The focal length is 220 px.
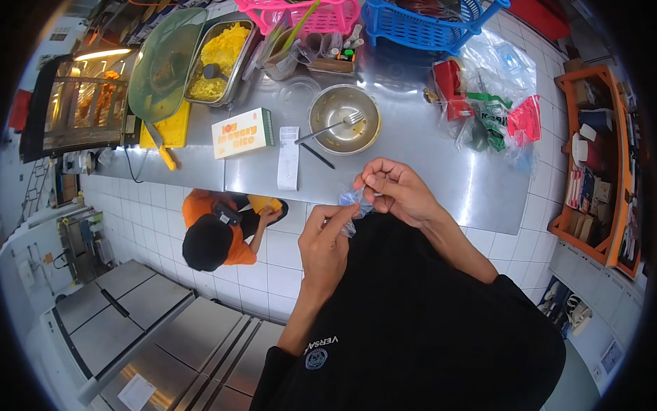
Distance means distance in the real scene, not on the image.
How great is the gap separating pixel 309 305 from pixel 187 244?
1.933 ft

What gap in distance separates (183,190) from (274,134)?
1784mm

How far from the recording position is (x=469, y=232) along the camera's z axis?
128.6 centimetres

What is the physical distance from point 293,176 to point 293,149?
0.077 metres

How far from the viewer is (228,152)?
555mm

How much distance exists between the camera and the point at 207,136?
623 mm

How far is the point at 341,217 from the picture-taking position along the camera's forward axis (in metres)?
0.290

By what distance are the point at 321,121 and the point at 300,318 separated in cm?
45.5

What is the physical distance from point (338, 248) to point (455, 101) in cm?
45.7

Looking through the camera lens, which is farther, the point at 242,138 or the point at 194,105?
the point at 194,105

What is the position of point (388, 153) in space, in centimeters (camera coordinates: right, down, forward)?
(16.5, -14.1, 56.4)

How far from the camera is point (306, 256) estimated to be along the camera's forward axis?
0.286 metres

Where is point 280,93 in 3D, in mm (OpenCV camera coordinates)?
(-139, -327, 561)

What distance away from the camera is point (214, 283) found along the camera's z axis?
185.3 centimetres

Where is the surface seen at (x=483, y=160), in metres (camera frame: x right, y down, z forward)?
(0.458, -0.136, 0.510)

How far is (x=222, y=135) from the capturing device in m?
0.550

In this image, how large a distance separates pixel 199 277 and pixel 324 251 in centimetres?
218.3

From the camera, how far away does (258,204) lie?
1108 mm

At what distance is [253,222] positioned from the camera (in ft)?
3.640
